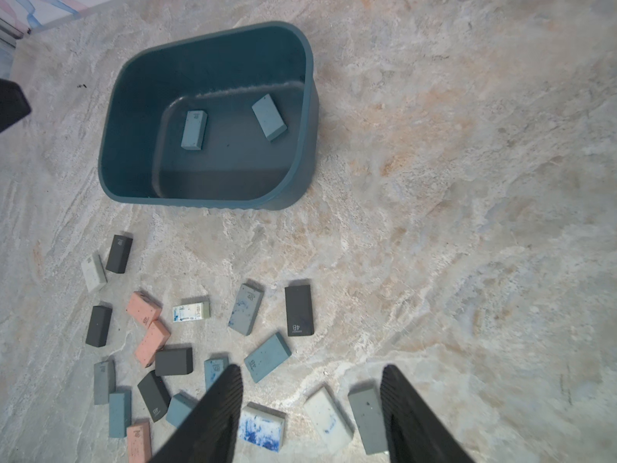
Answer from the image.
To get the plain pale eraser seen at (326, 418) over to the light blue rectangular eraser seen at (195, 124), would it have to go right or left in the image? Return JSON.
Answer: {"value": "left"}
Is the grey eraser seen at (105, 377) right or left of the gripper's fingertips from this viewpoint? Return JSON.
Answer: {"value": "left"}
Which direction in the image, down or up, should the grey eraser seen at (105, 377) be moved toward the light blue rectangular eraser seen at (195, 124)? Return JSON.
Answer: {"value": "up"}
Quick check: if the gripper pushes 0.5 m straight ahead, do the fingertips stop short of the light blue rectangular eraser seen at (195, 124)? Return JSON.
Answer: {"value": false}
